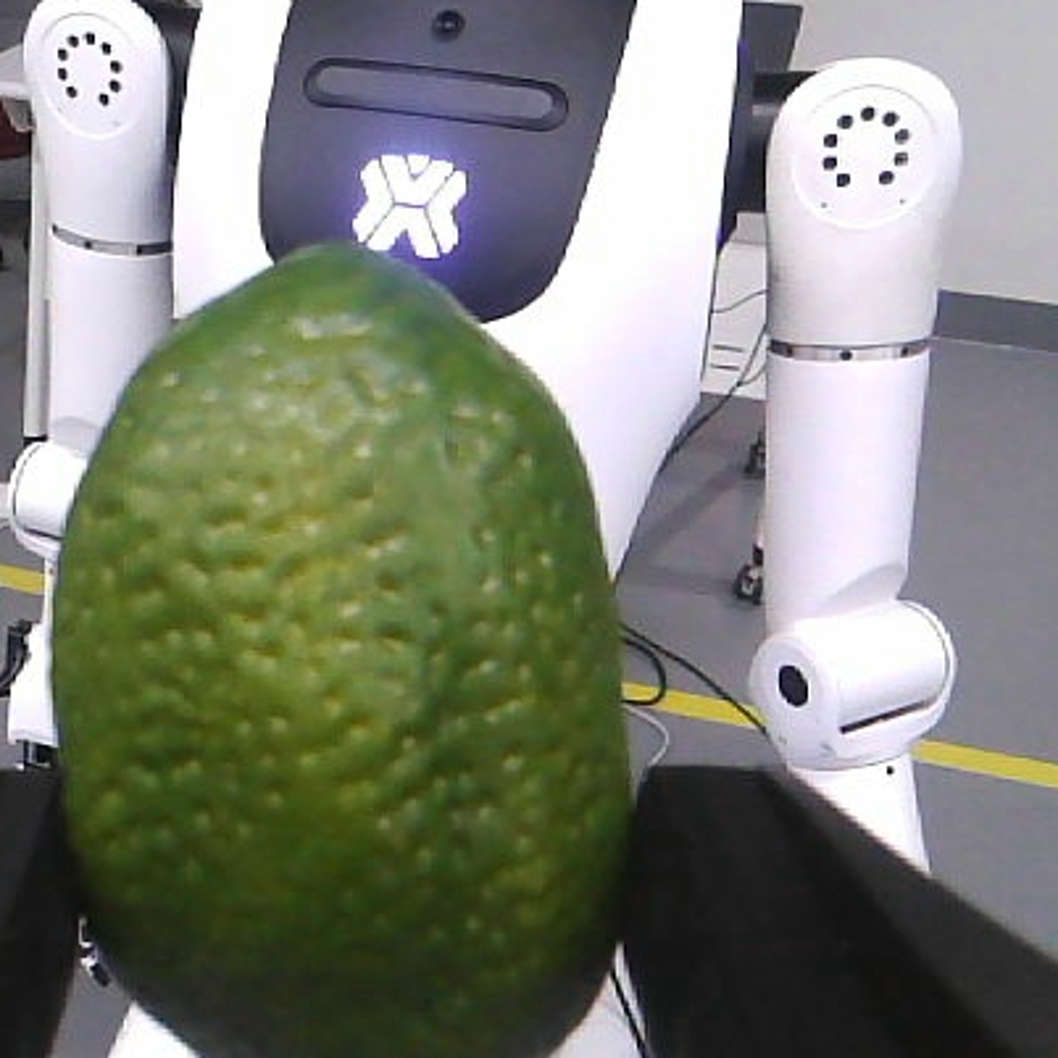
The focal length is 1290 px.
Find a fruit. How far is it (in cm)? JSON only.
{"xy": [338, 661], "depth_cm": 10.2}
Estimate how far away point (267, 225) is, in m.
0.681
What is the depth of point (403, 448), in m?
0.105
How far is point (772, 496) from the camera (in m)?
0.753
